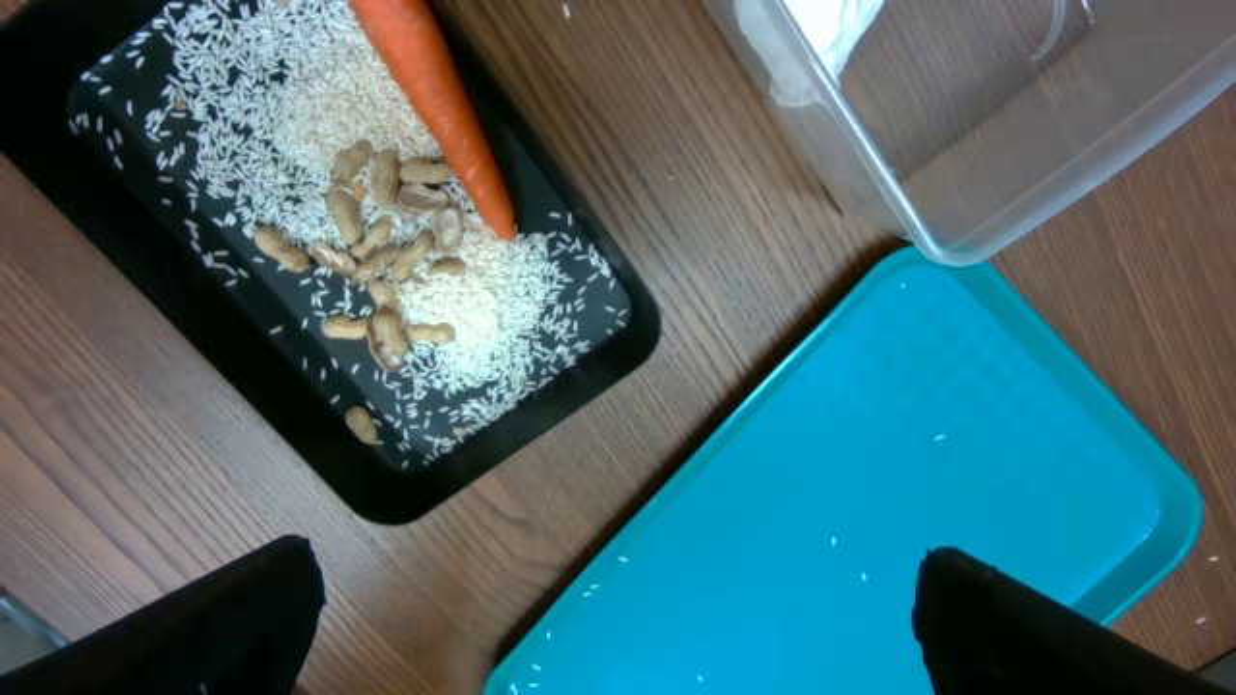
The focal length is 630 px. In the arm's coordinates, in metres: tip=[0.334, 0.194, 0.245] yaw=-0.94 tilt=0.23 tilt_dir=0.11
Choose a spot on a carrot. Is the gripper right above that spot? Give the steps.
Carrot: pixel (435, 97)
Going straight down, the gripper lands at: (565, 290)
Gap right in the image ~ -0.058 m
Gap up in the image ~ 0.093 m
Image right, in the arm's axes = (cos(yaw), sin(yaw)) = (cos(-0.94), sin(-0.94)) = (0.590, -0.808)
Image up, in the arm's axes = (-sin(yaw), cos(yaw)) = (0.808, 0.590)
Move = gap right * image right + gap up * image up = -0.058 * (0.590, -0.808) + 0.093 * (0.808, 0.590) = (0.041, 0.102) m
Goal = tip + move = (0.334, 0.194) + (0.041, 0.102) = (0.375, 0.296) m
Length of the move = sqrt(0.041**2 + 0.102**2) = 0.110 m
Lined up (within 0.02 m)? 0.110 >= 0.02, so no
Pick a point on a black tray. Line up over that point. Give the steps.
Black tray: pixel (603, 352)
Going straight down, the gripper lands at: (565, 290)
Gap right in the image ~ 0.020 m
Gap up in the image ~ -0.035 m
Image right, in the arm's axes = (cos(yaw), sin(yaw)) = (cos(-0.94), sin(-0.94)) = (0.590, -0.808)
Image up, in the arm's axes = (-sin(yaw), cos(yaw)) = (0.808, 0.590)
Move = gap right * image right + gap up * image up = 0.020 * (0.590, -0.808) + (-0.035) * (0.808, 0.590) = (-0.016, -0.037) m
Goal = tip + move = (0.334, 0.194) + (-0.016, -0.037) = (0.318, 0.157) m
Length of the move = sqrt((-0.016)**2 + (-0.037)**2) = 0.040 m
Lined up before moving (within 0.02 m)? 0.040 >= 0.02, so no
